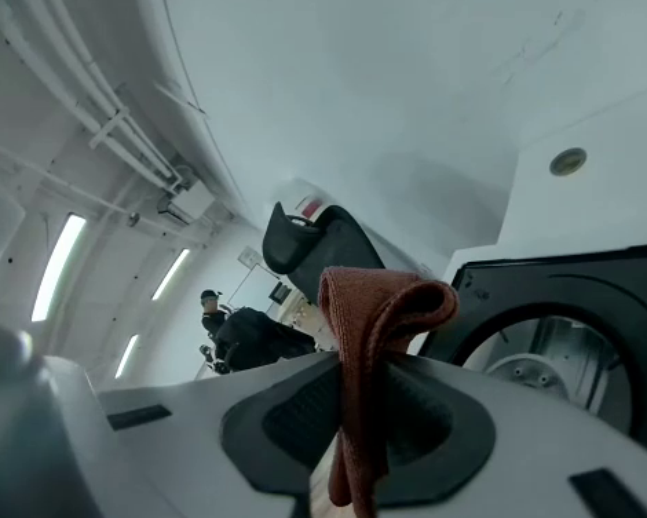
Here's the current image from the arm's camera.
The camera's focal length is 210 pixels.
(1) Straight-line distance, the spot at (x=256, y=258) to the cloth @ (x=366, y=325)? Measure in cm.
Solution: 486.8cm
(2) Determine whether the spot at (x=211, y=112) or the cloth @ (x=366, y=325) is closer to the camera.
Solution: the cloth @ (x=366, y=325)
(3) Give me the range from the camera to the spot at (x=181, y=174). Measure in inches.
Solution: 103.8in
